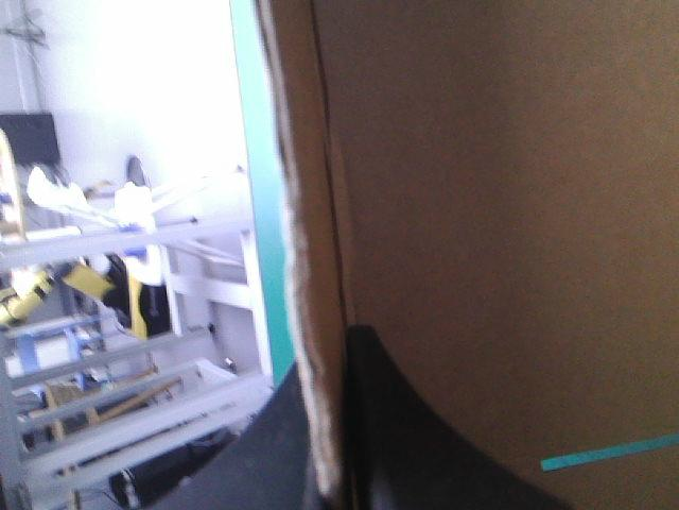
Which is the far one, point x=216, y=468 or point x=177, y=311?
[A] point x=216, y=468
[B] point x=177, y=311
[B]
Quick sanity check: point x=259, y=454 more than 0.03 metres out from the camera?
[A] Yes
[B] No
[A]
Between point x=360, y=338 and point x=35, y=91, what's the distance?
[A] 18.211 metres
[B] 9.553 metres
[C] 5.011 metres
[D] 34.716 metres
[C]
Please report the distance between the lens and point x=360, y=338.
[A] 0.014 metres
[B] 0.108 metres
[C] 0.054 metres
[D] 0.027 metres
[B]
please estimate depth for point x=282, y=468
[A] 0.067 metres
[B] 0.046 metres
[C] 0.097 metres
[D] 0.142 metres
[A]
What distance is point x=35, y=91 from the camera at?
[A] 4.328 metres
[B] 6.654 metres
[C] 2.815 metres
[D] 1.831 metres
[A]
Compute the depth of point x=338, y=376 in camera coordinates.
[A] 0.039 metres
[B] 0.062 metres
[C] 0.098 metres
[C]
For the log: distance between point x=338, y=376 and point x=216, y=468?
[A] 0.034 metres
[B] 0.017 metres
[A]
